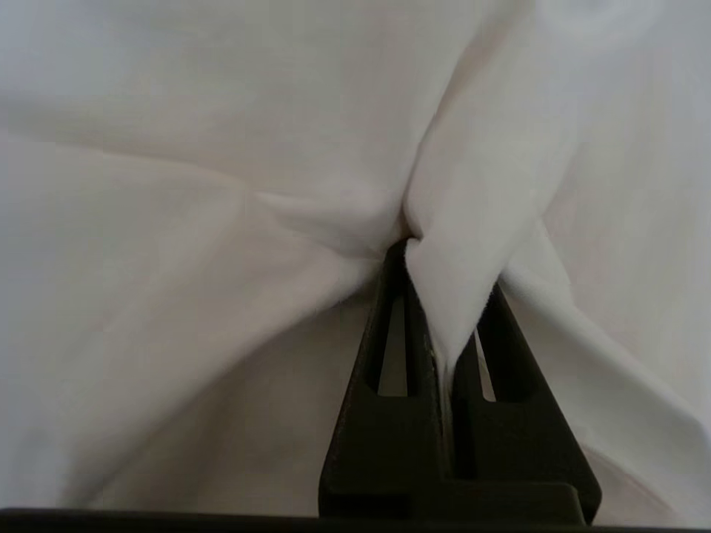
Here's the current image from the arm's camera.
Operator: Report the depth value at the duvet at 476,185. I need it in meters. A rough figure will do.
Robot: 0.14 m
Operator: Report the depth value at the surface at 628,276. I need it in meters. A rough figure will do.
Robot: 0.14 m
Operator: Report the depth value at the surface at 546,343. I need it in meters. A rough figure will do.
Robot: 0.13 m
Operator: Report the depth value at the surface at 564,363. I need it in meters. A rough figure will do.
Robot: 0.13 m
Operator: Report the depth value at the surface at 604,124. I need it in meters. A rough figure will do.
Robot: 0.15 m
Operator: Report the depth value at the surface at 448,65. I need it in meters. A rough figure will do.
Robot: 0.15 m
